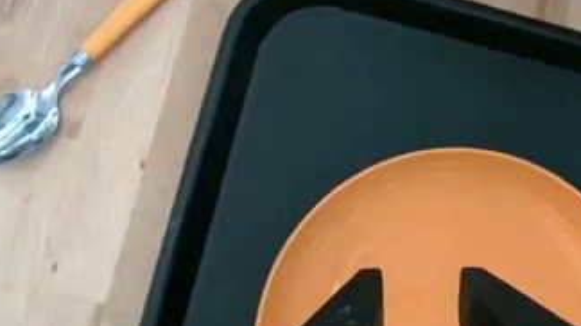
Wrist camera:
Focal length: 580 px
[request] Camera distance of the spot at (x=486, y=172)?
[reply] approximately 36.5 cm
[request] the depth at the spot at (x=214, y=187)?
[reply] approximately 38.9 cm
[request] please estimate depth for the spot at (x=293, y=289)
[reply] approximately 35.5 cm
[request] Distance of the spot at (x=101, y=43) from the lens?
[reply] approximately 40.7 cm
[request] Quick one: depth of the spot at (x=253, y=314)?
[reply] approximately 37.7 cm
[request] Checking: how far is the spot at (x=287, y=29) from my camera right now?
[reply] approximately 40.8 cm
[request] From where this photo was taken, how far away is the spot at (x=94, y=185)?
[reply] approximately 39.9 cm
